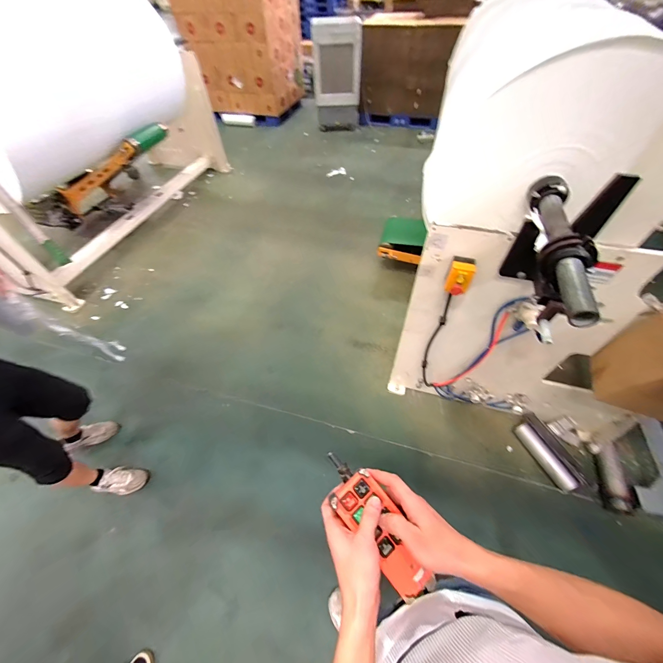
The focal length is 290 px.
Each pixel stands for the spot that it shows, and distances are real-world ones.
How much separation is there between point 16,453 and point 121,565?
0.656m

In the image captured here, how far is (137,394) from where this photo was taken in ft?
6.226

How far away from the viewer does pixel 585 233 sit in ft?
2.474

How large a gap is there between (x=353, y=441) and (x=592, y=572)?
3.715 ft

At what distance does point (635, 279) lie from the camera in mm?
884

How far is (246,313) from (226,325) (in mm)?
176

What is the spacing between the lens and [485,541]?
1326mm

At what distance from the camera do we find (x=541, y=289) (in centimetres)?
82.4

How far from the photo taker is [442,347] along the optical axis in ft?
4.517

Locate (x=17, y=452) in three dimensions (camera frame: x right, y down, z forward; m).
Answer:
(-1.164, 0.449, 1.082)

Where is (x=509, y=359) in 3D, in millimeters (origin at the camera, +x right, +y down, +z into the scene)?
(818, 127, 1347)

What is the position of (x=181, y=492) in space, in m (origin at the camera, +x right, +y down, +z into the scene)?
(-0.731, 0.785, 1.427)

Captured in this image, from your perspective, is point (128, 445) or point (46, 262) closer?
point (128, 445)

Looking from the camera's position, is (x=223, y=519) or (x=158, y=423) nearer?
(x=223, y=519)

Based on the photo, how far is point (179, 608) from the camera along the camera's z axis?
117.1 cm

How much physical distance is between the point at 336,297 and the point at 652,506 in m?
2.048

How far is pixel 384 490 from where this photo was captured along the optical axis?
43.0 cm

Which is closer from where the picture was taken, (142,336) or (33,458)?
(33,458)

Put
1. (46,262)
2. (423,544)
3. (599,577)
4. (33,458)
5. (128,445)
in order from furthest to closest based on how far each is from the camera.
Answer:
(46,262)
(128,445)
(599,577)
(33,458)
(423,544)

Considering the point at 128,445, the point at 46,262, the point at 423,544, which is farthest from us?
the point at 46,262

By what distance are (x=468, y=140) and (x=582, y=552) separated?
182.4cm

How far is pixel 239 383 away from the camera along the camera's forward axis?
189.2 cm

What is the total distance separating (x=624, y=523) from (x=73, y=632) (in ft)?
7.821
